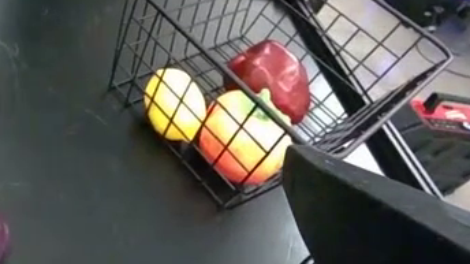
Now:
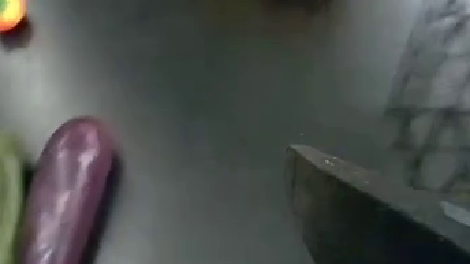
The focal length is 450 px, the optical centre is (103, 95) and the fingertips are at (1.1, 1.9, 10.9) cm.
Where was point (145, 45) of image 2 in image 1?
[74, 169]
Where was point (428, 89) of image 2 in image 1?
out of view
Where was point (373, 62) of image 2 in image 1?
out of view
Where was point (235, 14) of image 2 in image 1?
[159, 181]
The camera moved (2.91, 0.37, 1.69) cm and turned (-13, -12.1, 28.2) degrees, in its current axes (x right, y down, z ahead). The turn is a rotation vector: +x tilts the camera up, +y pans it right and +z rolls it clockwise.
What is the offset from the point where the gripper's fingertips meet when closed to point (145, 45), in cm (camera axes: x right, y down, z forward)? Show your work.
Same point in image 1: (74, 169)
Lens distortion: small
Without the rotation = (74, 169) rotated by (13, 12.1, -28.2) degrees = (180, 52)
Shift in x = 180 − 145 = 35 px
Pixels from centre = 180 − 103 = 77 px
Depth = (focal length × move right − pixels from centre × move ahead) ÷ shift = (450 × 2.91 − 77 × 1.69) ÷ 35 = (1309.5 − 130.13) ÷ 35 = 1179.37 ÷ 35 = 33.7 cm
Right of the camera = (x − centre x) × depth ÷ focal length = (145 − 103) × 33.7 ÷ 450 = 3.1 cm
Down from the camera = (y − centre y) × depth ÷ focal length = (45 − 95) × 33.7 ÷ 450 = -3.7 cm
From the fingertips = (right, down, depth) − fingertips = (3.1, -3.7, 33.7) − (1.1, 1.9, 10.9) = (2.0, -5.6, 22.8) cm
Between the fingers? no
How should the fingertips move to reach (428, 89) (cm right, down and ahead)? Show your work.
Same point in image 1: out of view, so can't triangulate
Depth ≈ 28.1 cm
Right of the camera ≈ 20.6 cm
Down from the camera ≈ -0.4 cm
From the fingertips = (right, down, depth) − fingertips = (20.6, -0.4, 28.1) − (1.1, 1.9, 10.9) = (19.5, -2.3, 17.2) cm
Between the fingers? no
